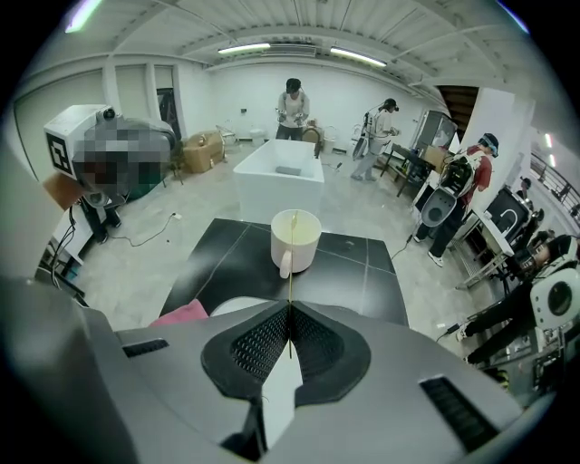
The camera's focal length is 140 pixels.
Of the surface at (380,183) and the surface at (229,265), the camera is farther from the surface at (380,183).
Of the surface at (204,187) and the surface at (371,271), the camera is farther from the surface at (204,187).
Of the surface at (374,179) and the surface at (373,196), the camera is farther from the surface at (374,179).
The distance between the lens and the surface at (330,111) is 3.06m.
